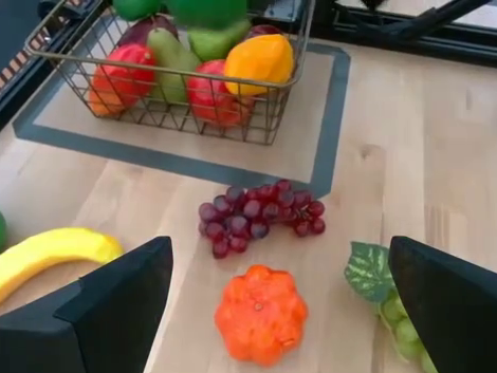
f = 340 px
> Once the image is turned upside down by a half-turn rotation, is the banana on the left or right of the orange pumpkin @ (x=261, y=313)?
Right
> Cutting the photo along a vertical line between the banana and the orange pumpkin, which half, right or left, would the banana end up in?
Left
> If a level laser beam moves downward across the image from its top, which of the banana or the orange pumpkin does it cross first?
The banana
